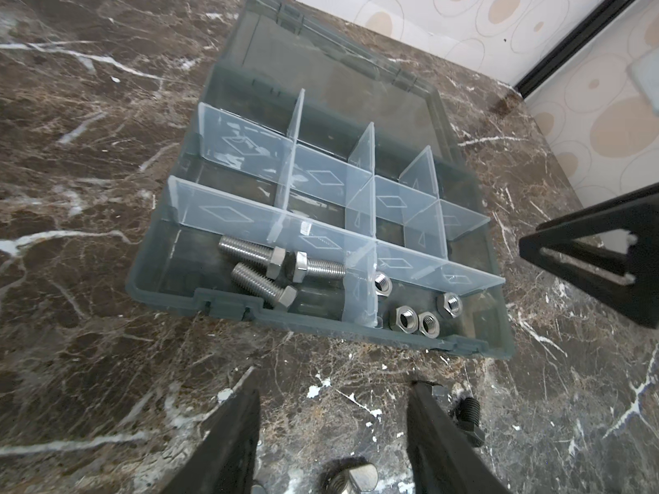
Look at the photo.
From where the picture was taken, the spot at pixel column 51, row 77 is about 9 inches away.
Weighing the spot at pixel column 225, row 474 against the black screw at column 469, row 417 for camera distance, the nearer is the spot at pixel column 225, row 474.
The camera's distance to the spot at pixel column 53, row 158 comes out to 8 inches.
In the real scene, the spot at pixel column 417, row 29 and the spot at pixel column 643, row 426 are separated by 27 inches, point to point.
Looking through the camera, the spot at pixel column 643, row 426 is about 14 inches away.
The direct distance between the black screw at column 469, row 417 and the spot at pixel column 225, row 466 works out to 10 inches.
